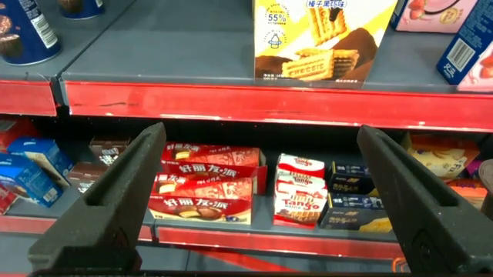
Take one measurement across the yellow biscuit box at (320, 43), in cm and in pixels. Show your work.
Real span ≈ 11.7 cm
Endpoints: (255, 43), (380, 43)
Span in pixels = 380 - 255 = 125 px
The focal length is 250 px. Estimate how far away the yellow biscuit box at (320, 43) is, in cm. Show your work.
Depth = focal length · real span / span in pixels = 250 · 11.7 / 125 = 23.4 cm
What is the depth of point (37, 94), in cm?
30.4
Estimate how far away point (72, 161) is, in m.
0.691
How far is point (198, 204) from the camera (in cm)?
55.1
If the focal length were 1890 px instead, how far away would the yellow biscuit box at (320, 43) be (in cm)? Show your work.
Depth = focal length · real span / span in pixels = 1890 · 11.7 / 125 = 176.9 cm
